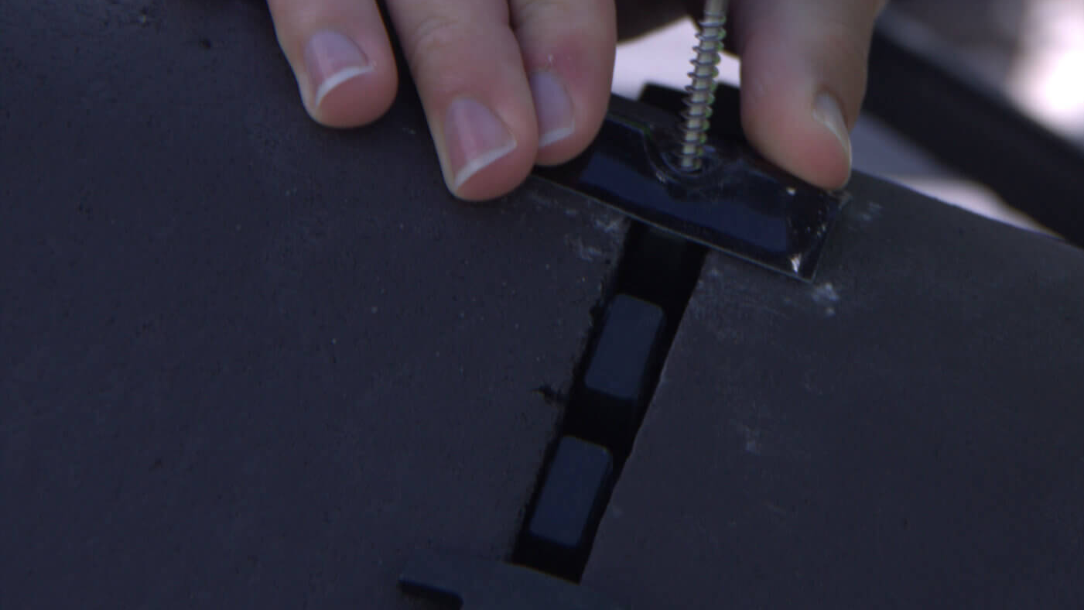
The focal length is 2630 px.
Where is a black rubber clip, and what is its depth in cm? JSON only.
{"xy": [702, 195], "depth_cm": 58.3}
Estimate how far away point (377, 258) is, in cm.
54.7
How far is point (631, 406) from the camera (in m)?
0.531
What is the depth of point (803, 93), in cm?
61.1
